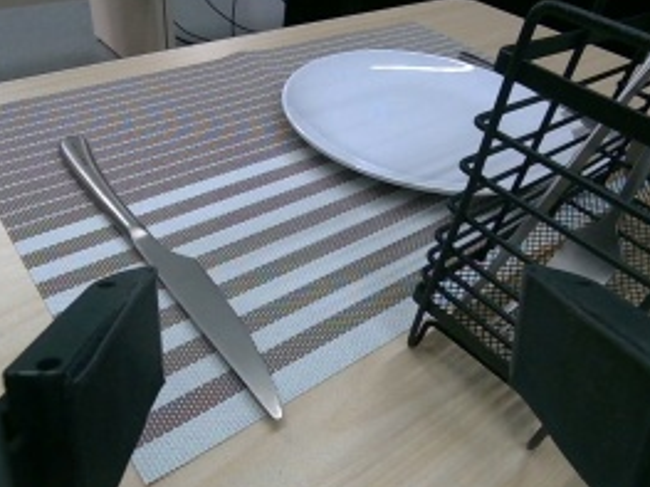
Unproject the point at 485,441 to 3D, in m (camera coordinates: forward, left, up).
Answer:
(0.211, -0.063, -0.078)

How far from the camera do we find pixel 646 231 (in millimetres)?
306

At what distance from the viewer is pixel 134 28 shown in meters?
1.778

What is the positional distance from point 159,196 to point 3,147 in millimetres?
111

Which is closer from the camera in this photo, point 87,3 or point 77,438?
point 77,438

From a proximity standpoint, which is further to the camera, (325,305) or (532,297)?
(325,305)

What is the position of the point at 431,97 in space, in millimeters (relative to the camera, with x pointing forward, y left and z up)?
(426, -82, 113)

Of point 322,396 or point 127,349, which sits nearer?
point 127,349

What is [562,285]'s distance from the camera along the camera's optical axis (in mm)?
91

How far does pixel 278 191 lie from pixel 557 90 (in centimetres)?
19.3

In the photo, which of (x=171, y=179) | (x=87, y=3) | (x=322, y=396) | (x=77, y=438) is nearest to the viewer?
(x=77, y=438)

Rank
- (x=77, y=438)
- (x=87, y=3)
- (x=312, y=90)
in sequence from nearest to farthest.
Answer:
(x=77, y=438) < (x=312, y=90) < (x=87, y=3)

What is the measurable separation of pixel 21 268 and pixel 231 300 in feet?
0.337

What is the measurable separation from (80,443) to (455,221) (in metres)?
0.151

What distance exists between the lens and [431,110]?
409 mm

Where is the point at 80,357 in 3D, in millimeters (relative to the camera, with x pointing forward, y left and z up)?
(67, 32, -15)

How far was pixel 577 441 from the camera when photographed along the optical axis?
0.272ft

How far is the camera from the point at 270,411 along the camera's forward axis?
0.203 m

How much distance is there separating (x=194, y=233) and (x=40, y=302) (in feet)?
0.269

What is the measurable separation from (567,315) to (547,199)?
5.45 inches

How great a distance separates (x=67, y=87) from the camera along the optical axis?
0.389 metres

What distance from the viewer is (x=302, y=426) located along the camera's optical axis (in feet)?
0.675

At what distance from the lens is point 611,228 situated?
0.219m
